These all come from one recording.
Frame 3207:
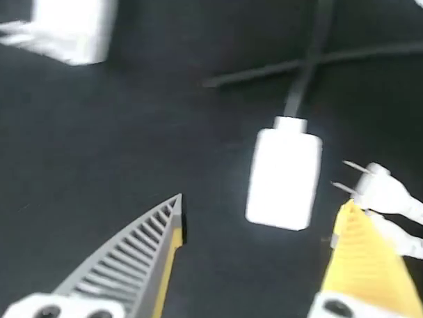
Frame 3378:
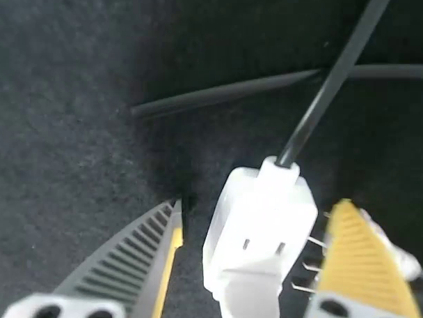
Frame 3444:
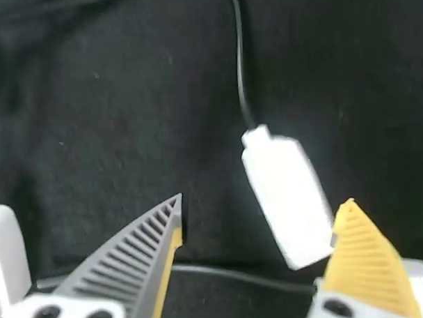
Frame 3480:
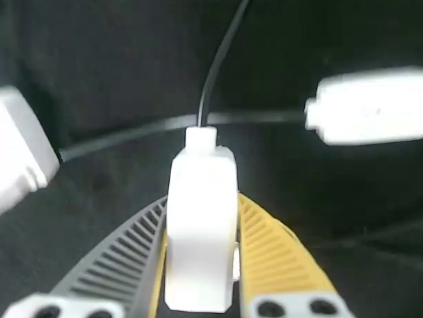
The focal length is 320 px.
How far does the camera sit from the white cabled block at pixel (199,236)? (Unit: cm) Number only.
10.8

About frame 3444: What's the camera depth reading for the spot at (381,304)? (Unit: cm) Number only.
7.7

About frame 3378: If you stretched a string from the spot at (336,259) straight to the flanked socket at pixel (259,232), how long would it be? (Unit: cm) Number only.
2.3

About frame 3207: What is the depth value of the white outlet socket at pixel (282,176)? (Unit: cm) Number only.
15.7

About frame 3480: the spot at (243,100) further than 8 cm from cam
yes

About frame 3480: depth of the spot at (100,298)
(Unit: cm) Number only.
7.8

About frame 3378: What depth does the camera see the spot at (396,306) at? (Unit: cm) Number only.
7.6

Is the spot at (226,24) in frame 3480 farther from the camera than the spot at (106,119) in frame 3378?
yes

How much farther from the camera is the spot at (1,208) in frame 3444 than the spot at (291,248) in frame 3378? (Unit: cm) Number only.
2.2

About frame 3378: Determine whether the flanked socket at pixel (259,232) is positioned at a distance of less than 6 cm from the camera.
no

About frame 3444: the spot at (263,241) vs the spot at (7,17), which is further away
spot at (263,241)

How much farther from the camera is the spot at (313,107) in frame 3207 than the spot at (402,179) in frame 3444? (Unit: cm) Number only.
2.4

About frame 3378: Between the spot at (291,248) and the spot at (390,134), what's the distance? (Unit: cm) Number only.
4.9

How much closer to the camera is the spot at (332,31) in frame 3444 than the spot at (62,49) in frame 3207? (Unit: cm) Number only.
2.9

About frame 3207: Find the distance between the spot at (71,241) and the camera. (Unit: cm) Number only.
19.8

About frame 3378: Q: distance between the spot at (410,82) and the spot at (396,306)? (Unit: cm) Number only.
6.2

